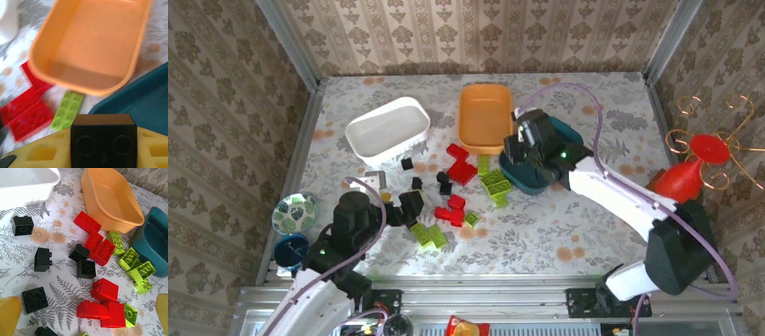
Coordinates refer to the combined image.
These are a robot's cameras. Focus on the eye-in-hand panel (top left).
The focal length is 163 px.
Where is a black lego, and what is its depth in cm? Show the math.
Pixel: (103, 139)
Edge pixels: (70, 144), (137, 144)
Apparent span = 137 - 70 = 67 px
True span ≈ 3.1 cm
Depth = focal length × true span / apparent span = 163 × 3.1 / 67 = 7.5 cm
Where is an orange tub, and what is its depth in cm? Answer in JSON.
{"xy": [91, 41], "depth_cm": 31.9}
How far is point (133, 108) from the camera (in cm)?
26.0
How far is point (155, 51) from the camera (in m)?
0.303
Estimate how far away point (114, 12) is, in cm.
34.1
